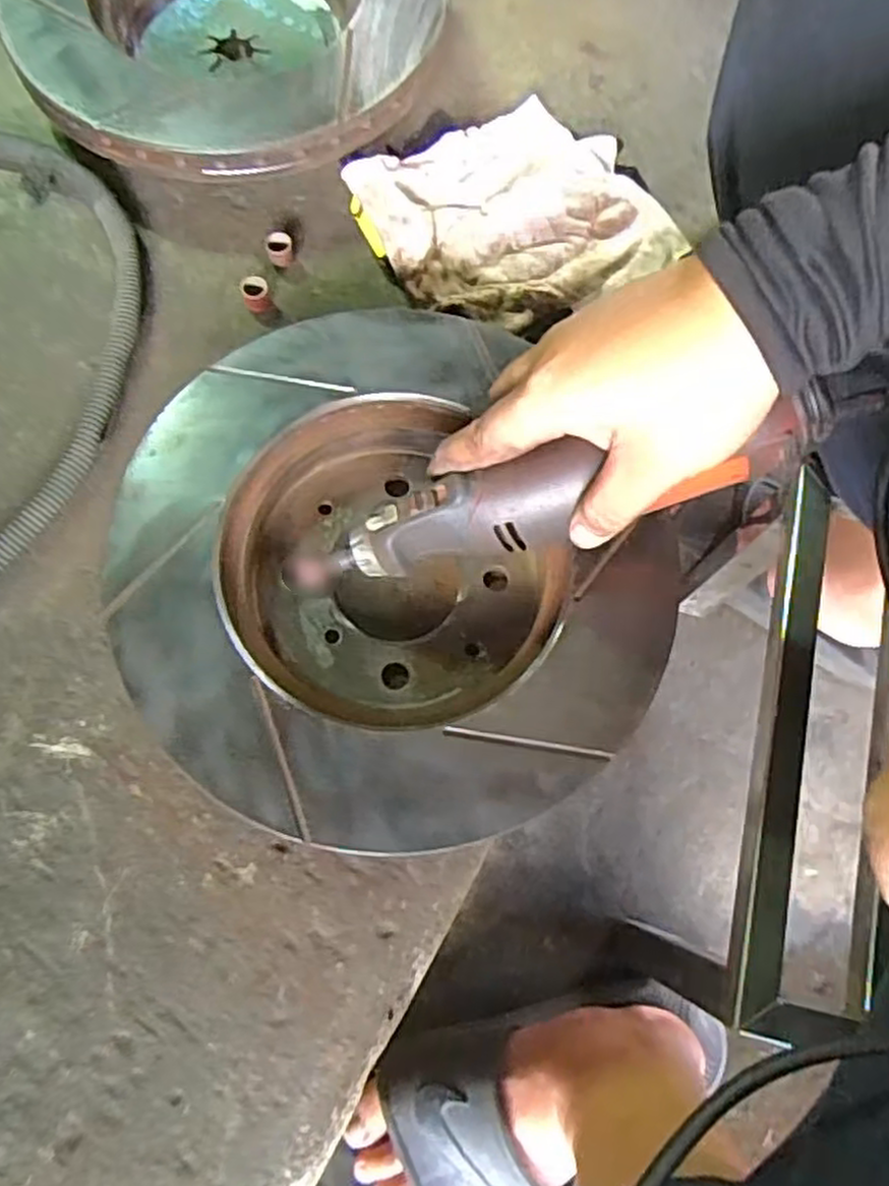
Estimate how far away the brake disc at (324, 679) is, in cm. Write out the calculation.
Opposite edges: (103, 582), (683, 582)
Physical size ≈ 27.4 cm
Apparent size = 683 - 103 = 580 px
Focal length ≈ 760 px
Distance = focal length · physical size / apparent size = 760 · 27.4 / 580 = 35.9 cm
